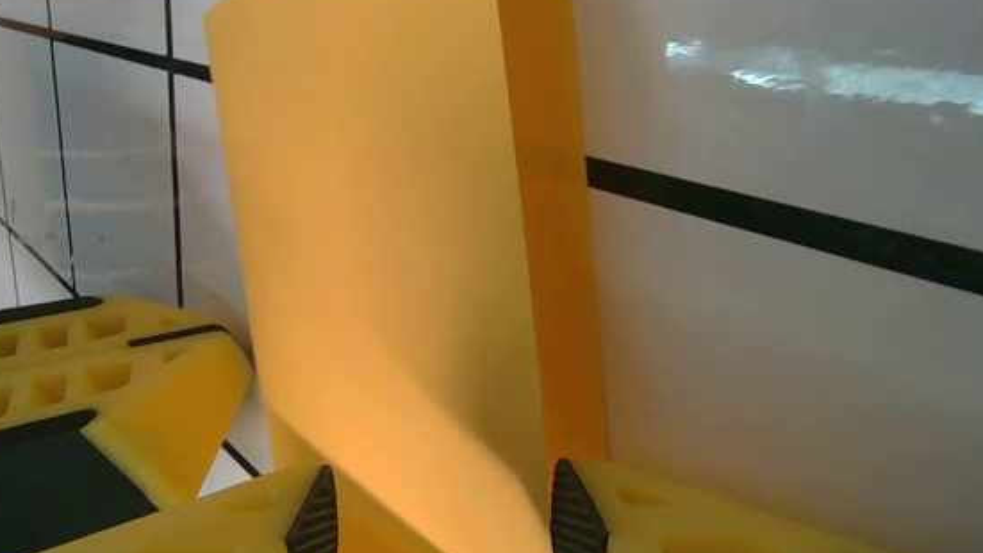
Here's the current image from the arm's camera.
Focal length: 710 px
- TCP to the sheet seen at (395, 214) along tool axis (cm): 3.8
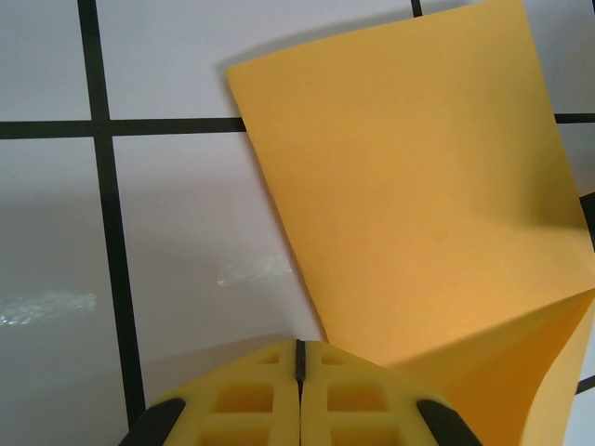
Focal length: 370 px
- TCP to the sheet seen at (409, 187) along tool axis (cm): 3.7
